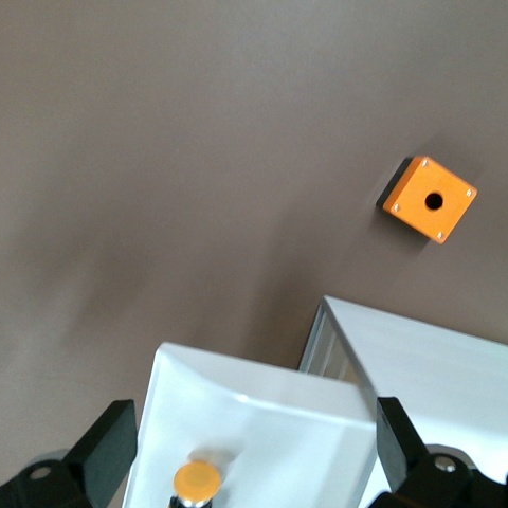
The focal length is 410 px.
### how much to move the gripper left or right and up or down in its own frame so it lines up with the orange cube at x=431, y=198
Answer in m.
Aligning the claw with the orange cube at x=431, y=198 in the gripper's frame takes 0.186m to the right and 0.089m up.

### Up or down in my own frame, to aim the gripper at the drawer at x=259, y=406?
To aim directly at the drawer at x=259, y=406, the end effector must shift, in its own frame, down.

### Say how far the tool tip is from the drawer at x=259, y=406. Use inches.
It measures 5.0in.

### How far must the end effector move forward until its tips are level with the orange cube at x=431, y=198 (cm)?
Around 32.2cm to go.

